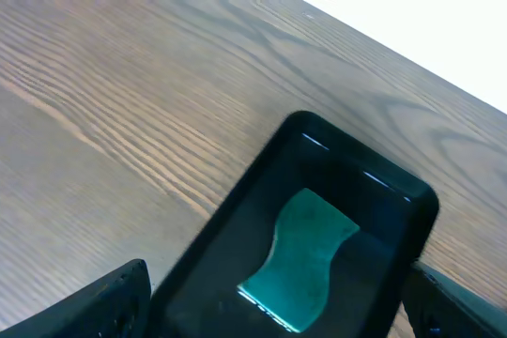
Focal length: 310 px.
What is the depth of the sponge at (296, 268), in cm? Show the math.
Physical size ~ 11.6 cm
Edge pixels: (270, 315), (333, 205)
Size in the image = sqrt((333 - 270)**2 + (315 - 205)**2) = 127 px
Distance = focal length * physical size / size in the image = 310 * 11.6 / 127 = 28.3 cm
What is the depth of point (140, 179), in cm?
32.2
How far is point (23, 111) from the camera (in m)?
0.333
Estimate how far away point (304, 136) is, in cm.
35.8
